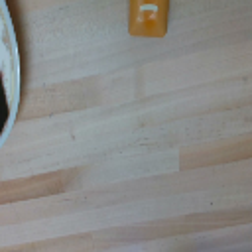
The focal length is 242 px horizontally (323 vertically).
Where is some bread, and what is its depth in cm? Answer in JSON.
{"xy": [148, 16], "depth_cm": 28.3}
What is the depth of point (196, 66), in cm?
32.4
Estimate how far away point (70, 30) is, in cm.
30.6
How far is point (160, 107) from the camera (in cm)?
34.3
